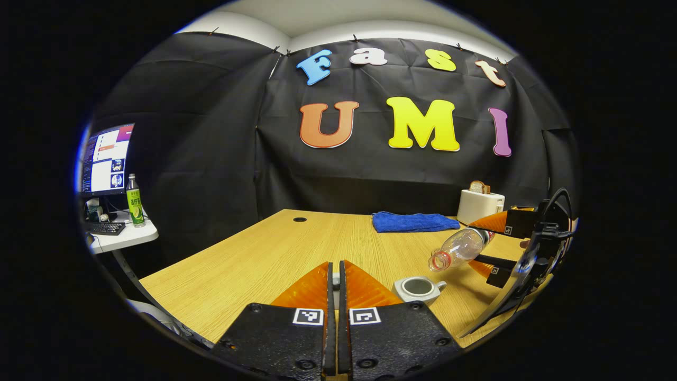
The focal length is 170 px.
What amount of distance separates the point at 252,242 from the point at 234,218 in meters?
0.45

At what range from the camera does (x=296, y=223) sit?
615 mm

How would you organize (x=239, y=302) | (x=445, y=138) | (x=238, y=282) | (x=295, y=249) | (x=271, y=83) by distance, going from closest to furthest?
(x=239, y=302), (x=238, y=282), (x=295, y=249), (x=445, y=138), (x=271, y=83)

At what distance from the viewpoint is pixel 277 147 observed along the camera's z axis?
0.83 metres

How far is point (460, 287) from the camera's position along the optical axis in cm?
20.8

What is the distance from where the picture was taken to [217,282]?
210 millimetres

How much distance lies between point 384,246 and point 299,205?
1.816 ft

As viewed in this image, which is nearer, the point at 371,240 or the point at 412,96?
the point at 371,240

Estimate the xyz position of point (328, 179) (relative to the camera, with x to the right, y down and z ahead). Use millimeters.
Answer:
(-36, -86, 800)

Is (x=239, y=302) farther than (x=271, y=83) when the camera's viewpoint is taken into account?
No

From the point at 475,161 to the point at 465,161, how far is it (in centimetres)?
6.3

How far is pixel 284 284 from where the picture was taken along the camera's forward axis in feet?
0.82

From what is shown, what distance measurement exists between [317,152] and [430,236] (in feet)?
2.14

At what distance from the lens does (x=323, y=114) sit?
2.631 ft

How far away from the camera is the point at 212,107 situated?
545 mm

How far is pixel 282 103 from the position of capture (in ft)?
2.68

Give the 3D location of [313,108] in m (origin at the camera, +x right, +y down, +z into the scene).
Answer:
(-0.122, -0.539, 0.809)

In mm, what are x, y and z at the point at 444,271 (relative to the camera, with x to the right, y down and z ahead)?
(236, 190, 280)

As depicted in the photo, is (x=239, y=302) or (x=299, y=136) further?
(x=299, y=136)

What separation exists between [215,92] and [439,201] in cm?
125.6

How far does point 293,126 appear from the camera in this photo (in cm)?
82.3

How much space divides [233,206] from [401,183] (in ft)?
2.69

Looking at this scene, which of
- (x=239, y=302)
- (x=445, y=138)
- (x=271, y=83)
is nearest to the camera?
(x=239, y=302)
